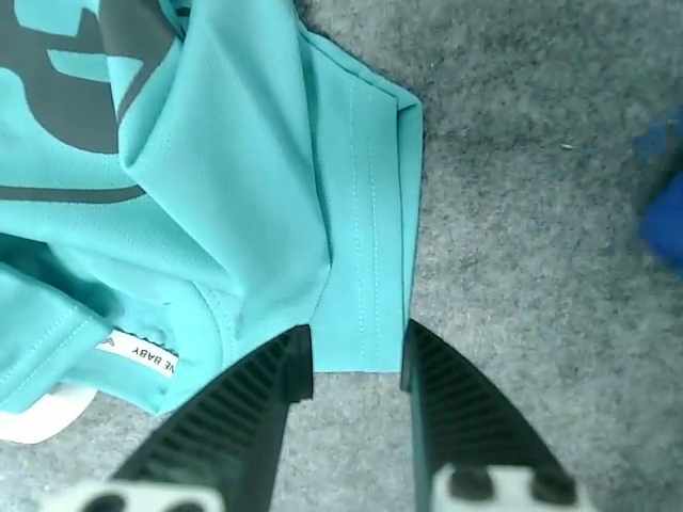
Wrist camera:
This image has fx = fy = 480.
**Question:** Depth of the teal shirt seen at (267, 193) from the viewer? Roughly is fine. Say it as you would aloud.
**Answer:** one hundred fifty-seven millimetres

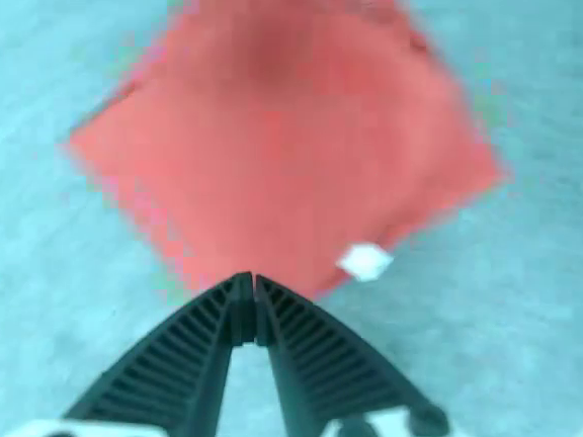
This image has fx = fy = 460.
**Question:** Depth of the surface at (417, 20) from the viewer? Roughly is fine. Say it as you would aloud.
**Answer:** two hundred thirty-one millimetres

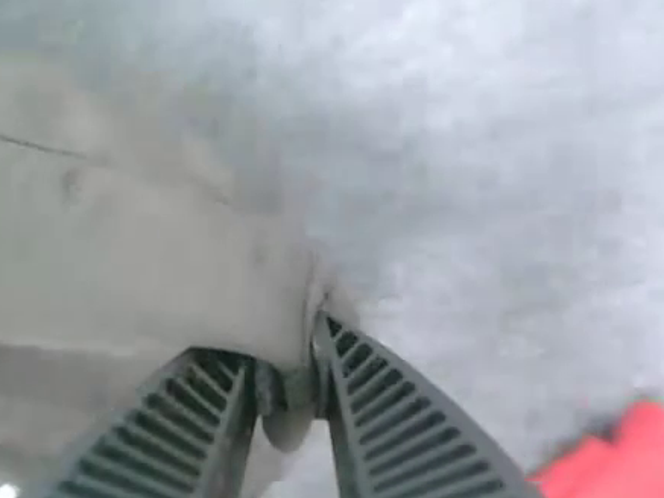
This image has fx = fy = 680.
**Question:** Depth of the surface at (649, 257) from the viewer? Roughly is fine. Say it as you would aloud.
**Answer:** three hundred fifty-three millimetres

